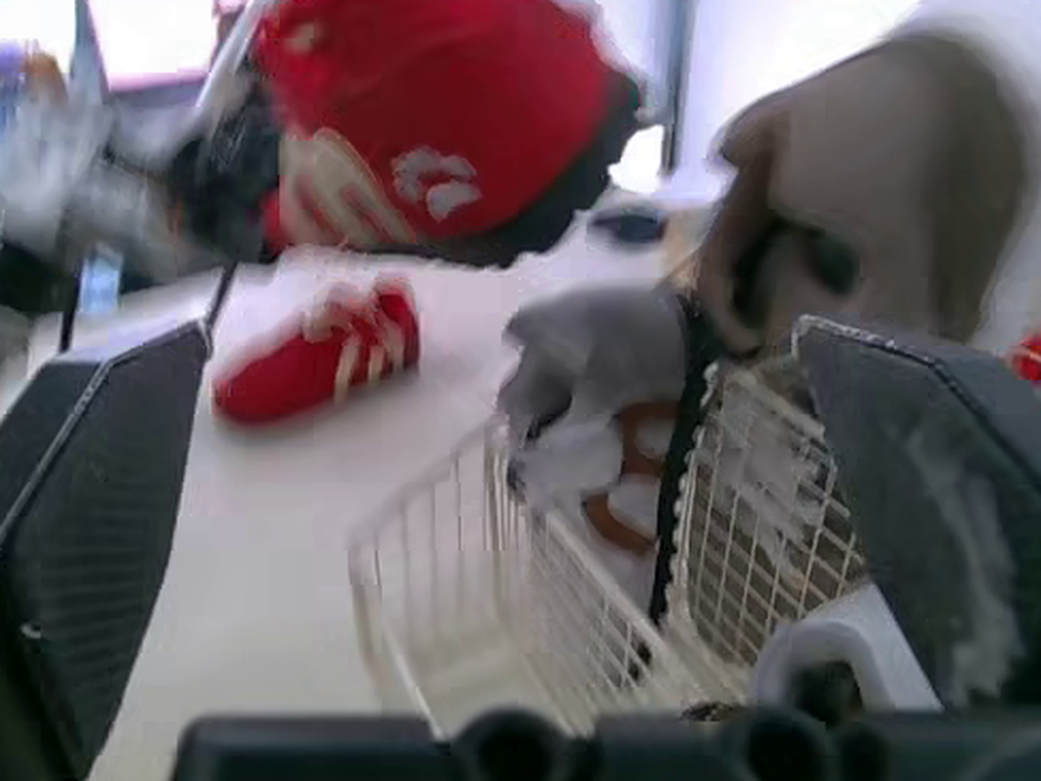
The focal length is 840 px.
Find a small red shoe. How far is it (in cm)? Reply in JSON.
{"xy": [361, 342], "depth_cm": 60.5}
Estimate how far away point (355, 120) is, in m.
0.172
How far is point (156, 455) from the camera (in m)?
0.084
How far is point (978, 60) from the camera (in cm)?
21.4
